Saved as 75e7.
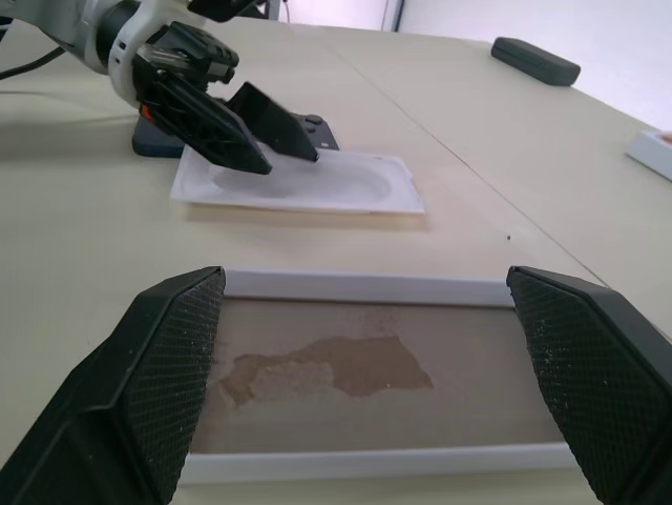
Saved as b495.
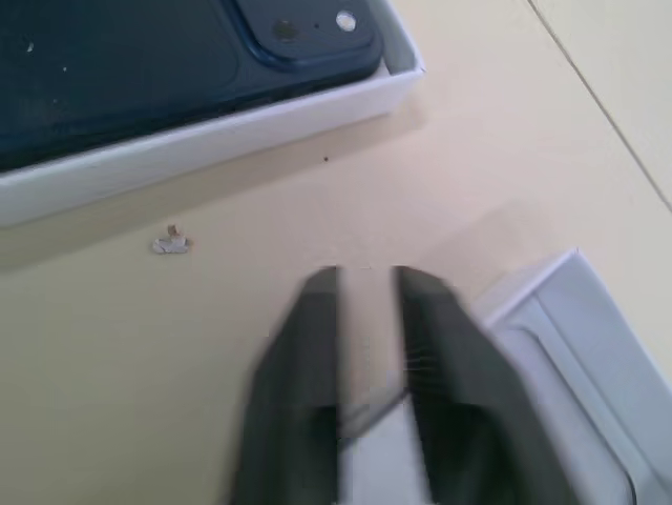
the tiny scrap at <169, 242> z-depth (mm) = 115
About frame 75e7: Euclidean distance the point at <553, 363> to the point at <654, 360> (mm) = 23
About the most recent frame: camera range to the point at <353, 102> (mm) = 133
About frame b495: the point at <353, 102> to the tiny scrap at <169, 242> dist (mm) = 71
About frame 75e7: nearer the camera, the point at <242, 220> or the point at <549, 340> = point at <549, 340>
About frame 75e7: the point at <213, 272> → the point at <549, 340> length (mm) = 73
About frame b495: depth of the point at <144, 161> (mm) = 104
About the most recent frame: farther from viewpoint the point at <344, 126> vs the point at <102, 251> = point at <344, 126>
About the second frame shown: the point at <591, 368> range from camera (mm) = 126
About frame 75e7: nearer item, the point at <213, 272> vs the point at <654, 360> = point at <654, 360>
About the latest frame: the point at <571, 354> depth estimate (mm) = 125
